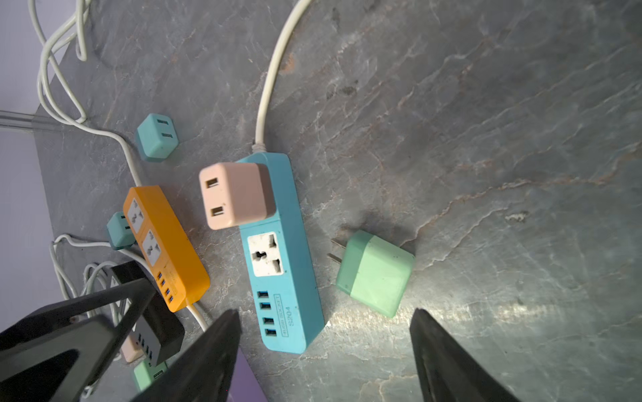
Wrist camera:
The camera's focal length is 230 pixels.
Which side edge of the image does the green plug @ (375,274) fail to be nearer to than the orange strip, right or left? left
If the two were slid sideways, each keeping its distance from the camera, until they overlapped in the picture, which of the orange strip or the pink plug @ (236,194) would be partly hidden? the orange strip
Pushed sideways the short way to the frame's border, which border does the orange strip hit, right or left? left
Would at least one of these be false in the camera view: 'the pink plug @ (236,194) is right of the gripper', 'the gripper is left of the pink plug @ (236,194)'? yes
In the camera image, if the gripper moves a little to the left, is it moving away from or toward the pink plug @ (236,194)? toward
